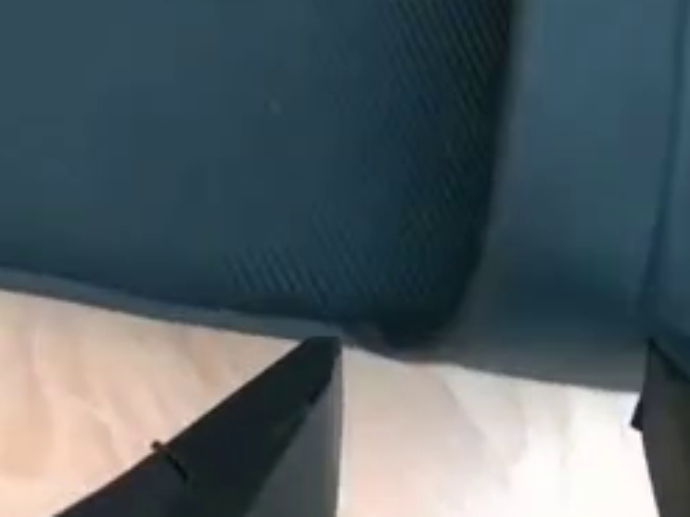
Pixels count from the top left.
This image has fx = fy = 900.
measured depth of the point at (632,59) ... 11.0 cm
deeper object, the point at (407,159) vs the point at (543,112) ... the point at (407,159)
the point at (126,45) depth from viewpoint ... 13.3 cm
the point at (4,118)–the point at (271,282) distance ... 4.5 cm
